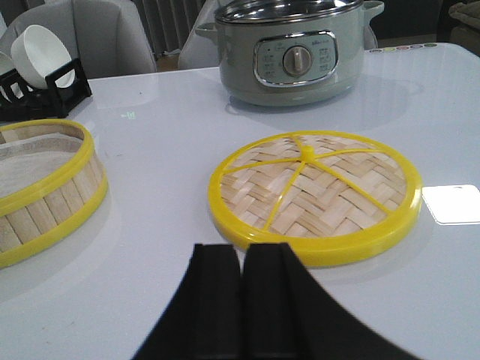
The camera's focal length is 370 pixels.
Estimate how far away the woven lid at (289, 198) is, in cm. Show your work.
Actual size ~ 20.3 cm
Endpoints: (208, 198), (420, 198)
Apparent size = 420 - 208 = 212 px
Distance = focal length * actual size / apparent size = 370 * 20.3 / 212 = 35.4 cm
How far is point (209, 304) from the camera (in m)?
0.08
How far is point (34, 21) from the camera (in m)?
0.99
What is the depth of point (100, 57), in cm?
99.1
